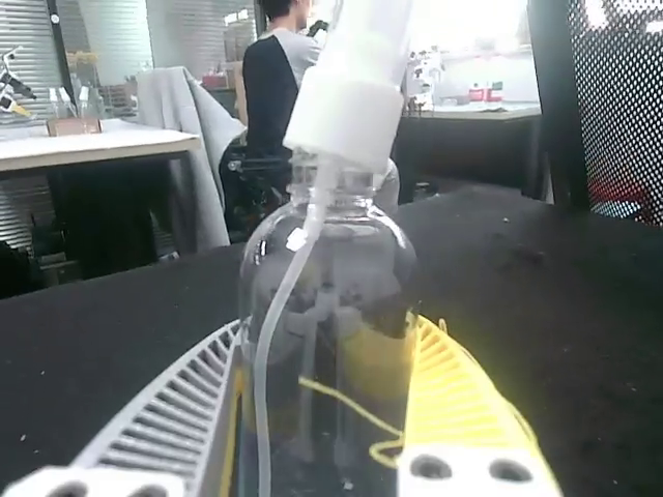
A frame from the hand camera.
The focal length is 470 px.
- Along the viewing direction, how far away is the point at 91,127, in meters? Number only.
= 1.42
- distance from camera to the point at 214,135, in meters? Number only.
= 1.49
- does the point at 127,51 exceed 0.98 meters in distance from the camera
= yep
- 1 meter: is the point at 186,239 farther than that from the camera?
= yep
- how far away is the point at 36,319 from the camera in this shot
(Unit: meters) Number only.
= 0.27
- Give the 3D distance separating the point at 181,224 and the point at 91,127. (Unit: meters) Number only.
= 0.39
